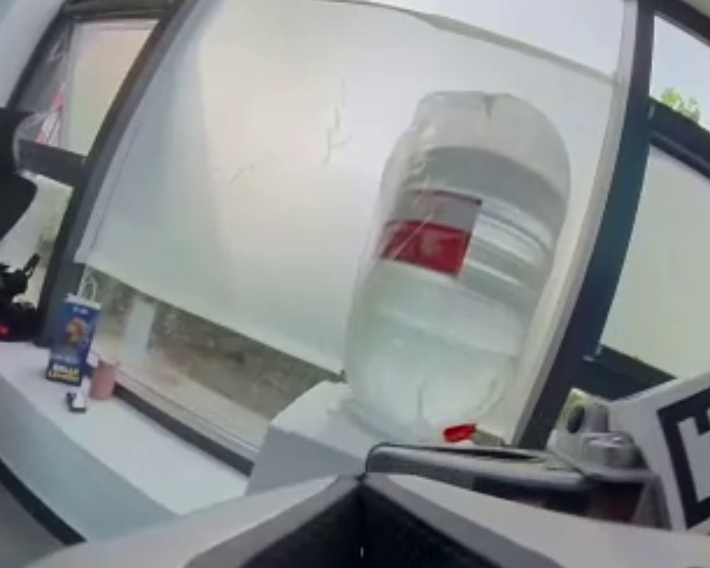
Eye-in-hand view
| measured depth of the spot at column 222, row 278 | 1.084 m |
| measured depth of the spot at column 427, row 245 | 0.409 m |
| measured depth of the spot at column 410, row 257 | 0.417 m |
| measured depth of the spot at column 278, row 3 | 1.166 m |
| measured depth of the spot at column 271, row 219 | 1.076 m |
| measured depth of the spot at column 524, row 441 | 0.811 m |
